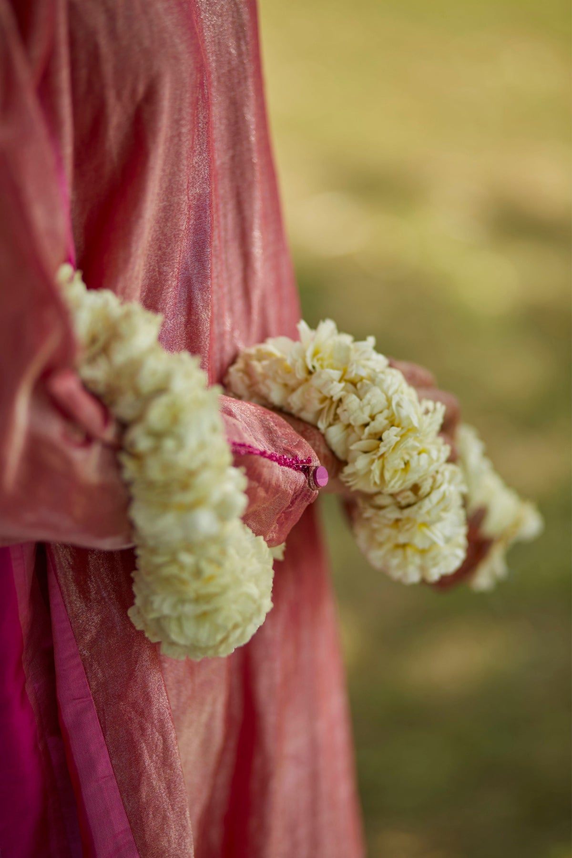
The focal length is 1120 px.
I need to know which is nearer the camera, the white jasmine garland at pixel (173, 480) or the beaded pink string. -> the white jasmine garland
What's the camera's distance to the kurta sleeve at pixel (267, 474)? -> ~41.0 cm
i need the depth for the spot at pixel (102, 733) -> ~42.6 cm
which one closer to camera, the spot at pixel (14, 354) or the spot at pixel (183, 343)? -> the spot at pixel (14, 354)
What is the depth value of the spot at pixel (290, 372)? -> ~47.0 cm
